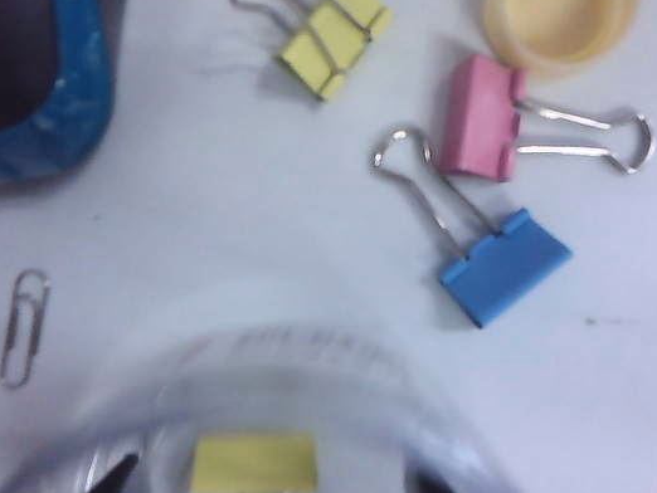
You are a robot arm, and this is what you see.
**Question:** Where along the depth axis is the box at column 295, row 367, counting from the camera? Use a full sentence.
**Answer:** The camera's distance to the box at column 295, row 367 comes out to 13.5cm.

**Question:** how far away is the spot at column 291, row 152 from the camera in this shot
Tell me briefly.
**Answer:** The depth of the spot at column 291, row 152 is 13.5cm.

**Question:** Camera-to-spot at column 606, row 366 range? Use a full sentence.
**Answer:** Along the camera's viewing axis, the spot at column 606, row 366 is 13.6cm out.

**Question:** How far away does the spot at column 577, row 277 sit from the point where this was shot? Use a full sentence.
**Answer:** From the lens, the spot at column 577, row 277 is about 13.6cm away.

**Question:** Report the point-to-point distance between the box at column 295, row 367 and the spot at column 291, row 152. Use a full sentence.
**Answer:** The box at column 295, row 367 and the spot at column 291, row 152 are 5.1cm apart.

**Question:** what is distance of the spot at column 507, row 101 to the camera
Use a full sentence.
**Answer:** The image puts the spot at column 507, row 101 at a depth of 13.0cm.

